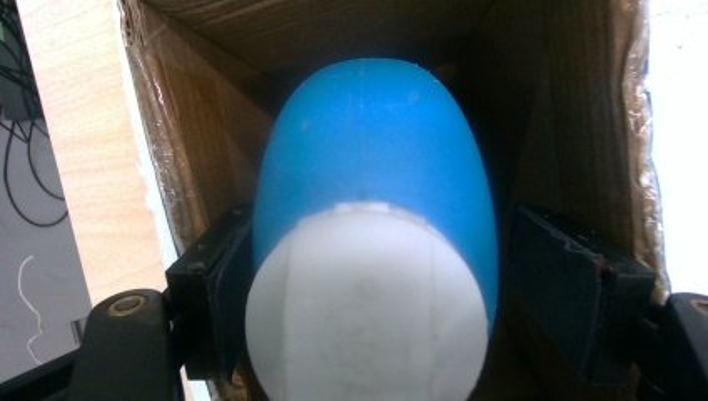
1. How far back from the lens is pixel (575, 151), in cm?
Roughly 8.6 centimeters.
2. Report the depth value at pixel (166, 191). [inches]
Roughly 3.2 inches.
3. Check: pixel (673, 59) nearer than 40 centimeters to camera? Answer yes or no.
Yes.
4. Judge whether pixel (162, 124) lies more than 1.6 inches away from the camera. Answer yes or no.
Yes.
